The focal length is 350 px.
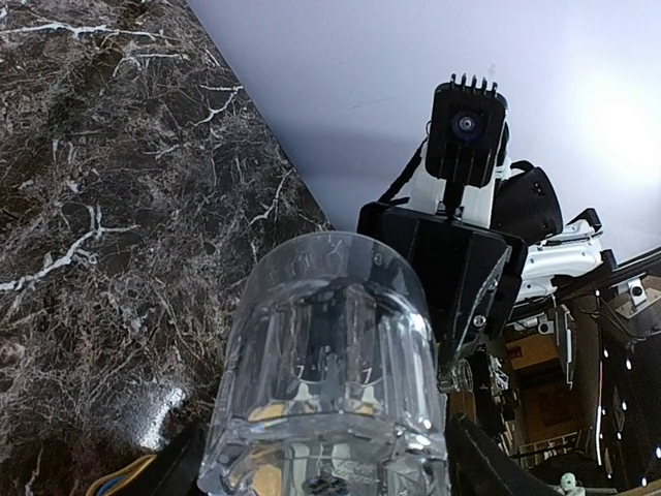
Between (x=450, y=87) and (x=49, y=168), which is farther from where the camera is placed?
(x=49, y=168)

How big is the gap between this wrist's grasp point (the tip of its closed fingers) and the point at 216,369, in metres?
0.276

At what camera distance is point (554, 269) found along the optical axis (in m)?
0.349

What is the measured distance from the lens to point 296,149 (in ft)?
2.235

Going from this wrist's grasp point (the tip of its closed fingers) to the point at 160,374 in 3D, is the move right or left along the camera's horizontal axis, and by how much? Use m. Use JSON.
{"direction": "left", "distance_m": 0.146}

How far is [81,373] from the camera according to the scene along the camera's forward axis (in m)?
0.219

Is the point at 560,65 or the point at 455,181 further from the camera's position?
the point at 560,65

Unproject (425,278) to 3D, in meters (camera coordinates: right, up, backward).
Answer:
(0.058, -0.016, -0.193)

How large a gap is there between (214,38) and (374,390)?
71.8cm

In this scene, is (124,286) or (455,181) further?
(124,286)

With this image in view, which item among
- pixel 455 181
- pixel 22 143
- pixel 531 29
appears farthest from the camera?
pixel 531 29

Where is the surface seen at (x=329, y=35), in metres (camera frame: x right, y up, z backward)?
(0.014, 0.377, -0.550)

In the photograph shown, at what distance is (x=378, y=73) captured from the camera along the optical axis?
0.567 m

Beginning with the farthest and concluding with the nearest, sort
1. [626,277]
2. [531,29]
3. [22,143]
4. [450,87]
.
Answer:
[626,277]
[531,29]
[22,143]
[450,87]

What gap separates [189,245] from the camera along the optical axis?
365 mm

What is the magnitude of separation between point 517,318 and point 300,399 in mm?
817

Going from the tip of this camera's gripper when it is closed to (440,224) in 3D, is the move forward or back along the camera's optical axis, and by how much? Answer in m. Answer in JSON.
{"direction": "forward", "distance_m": 0.086}

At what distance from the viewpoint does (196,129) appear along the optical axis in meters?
0.430

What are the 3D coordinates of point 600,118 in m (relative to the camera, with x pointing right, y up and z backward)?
(0.514, 0.241, -0.481)

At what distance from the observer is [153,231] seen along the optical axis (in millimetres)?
328

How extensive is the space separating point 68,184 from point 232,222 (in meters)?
0.214

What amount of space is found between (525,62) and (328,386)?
64.0 centimetres

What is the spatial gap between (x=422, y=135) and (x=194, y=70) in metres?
0.405

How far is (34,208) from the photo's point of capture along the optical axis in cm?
22.3

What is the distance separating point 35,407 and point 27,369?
0.028 metres

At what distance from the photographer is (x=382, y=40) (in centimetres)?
53.4

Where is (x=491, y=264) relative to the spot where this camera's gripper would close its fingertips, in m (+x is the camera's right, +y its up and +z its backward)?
(0.077, 0.047, -0.061)
